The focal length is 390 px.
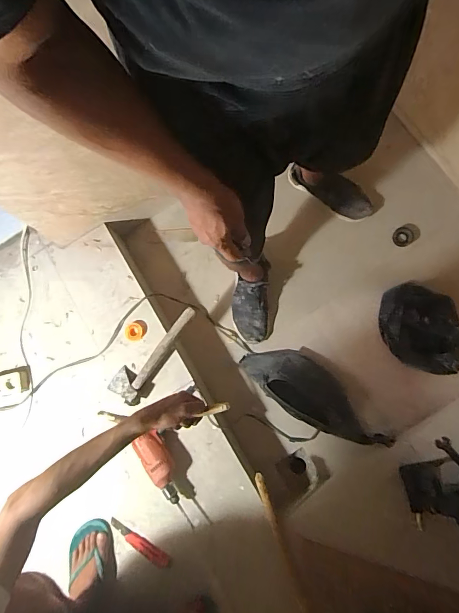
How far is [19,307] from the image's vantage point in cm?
118.5

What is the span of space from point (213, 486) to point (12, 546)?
0.52m

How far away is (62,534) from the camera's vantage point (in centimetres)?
102.1

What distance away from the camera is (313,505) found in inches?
44.66

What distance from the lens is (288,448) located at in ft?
3.83

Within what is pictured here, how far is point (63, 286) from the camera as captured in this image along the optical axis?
1.20 metres

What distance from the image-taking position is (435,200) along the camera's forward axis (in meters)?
1.21

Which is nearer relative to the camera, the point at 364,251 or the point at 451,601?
the point at 451,601

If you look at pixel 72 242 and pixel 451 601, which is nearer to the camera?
pixel 451 601

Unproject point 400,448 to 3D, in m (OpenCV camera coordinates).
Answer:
(0.489, 0.408, 1.119)

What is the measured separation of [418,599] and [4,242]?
1550 millimetres

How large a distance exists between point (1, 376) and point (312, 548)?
1.01 metres

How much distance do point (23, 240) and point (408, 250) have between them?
3.957 ft

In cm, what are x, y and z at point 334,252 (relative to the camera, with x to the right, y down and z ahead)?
(33.7, -17.2, 124.6)

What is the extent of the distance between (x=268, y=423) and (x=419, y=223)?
0.78 m

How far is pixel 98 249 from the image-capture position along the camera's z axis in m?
1.21

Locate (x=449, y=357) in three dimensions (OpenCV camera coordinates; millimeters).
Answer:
(607, 141, 1074)

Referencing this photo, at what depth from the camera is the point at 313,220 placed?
4.104ft

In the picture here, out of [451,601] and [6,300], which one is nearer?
[451,601]

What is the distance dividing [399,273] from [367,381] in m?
0.35

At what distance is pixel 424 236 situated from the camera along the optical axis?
122.3cm
